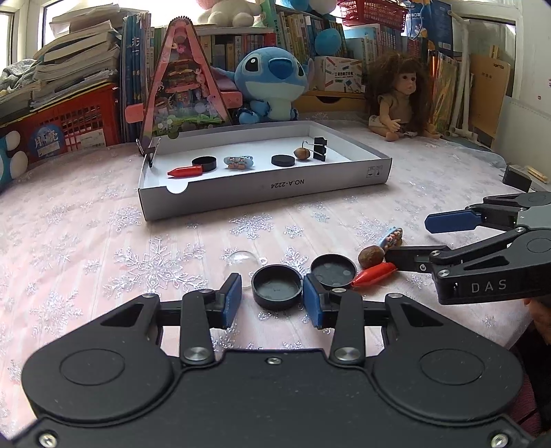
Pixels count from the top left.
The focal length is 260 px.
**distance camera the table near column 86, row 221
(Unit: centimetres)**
22.7

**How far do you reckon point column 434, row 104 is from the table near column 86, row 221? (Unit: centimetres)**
91.8

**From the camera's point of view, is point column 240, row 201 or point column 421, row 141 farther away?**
point column 421, row 141

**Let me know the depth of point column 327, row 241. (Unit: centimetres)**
21.5

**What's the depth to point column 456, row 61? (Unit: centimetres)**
59.8

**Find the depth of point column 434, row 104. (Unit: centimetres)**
65.7

